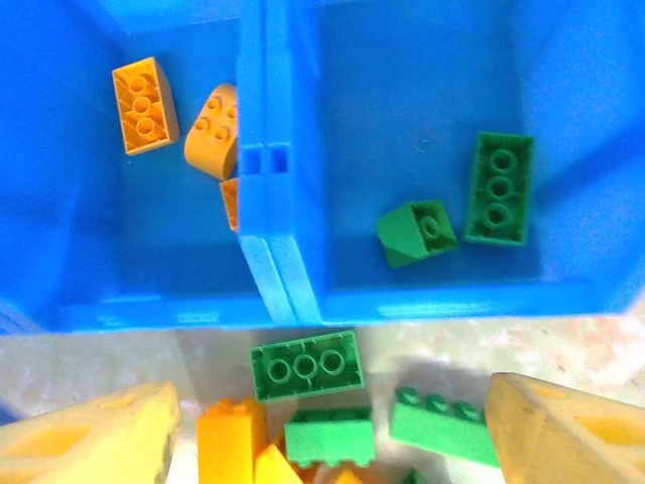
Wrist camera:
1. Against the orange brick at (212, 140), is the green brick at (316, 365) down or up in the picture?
down
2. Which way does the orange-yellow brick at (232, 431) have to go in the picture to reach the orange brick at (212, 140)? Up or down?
up
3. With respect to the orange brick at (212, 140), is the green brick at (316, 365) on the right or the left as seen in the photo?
right
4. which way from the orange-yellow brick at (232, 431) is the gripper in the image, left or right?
right
